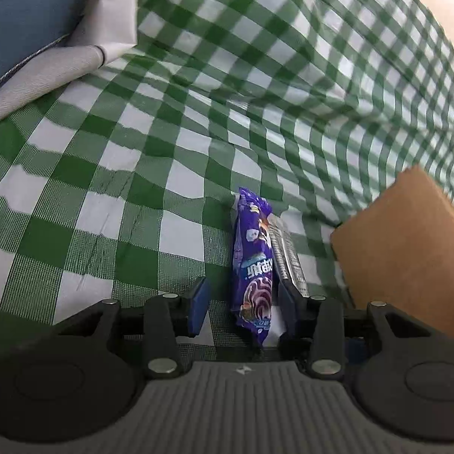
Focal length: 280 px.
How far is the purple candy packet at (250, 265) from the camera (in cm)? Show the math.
Physical span ≈ 2.6 cm
Opposite edges: (232, 265), (272, 266)
Apparent span = √((272 - 232)² + (266 - 265)²) = 40 px
Distance from the camera = focal length · physical span / apparent span = 280 · 2.6 / 40 = 18.2 cm
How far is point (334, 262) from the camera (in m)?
0.286
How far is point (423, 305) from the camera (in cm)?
19.0
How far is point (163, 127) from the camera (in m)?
0.245
